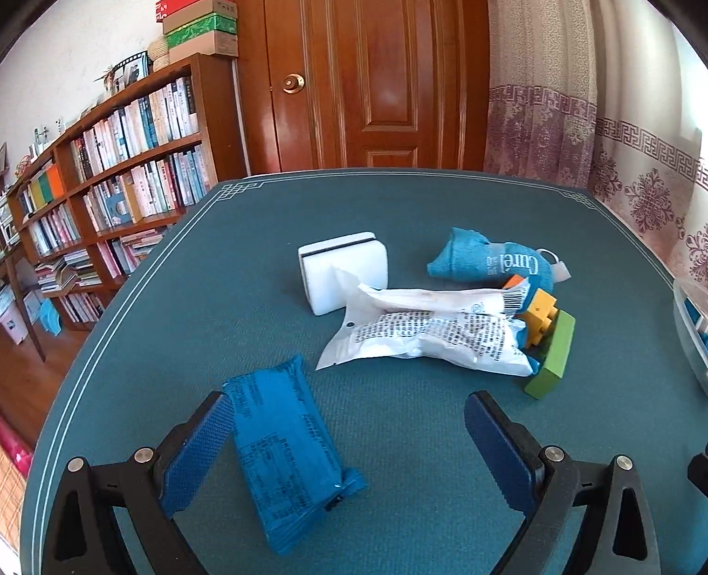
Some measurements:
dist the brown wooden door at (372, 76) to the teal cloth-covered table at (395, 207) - 70.6 cm
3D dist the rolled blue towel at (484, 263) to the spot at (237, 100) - 100.1 cm
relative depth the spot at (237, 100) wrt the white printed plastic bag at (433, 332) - 63.0 cm
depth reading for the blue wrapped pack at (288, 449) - 11.5 cm
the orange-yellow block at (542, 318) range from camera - 15.8 cm
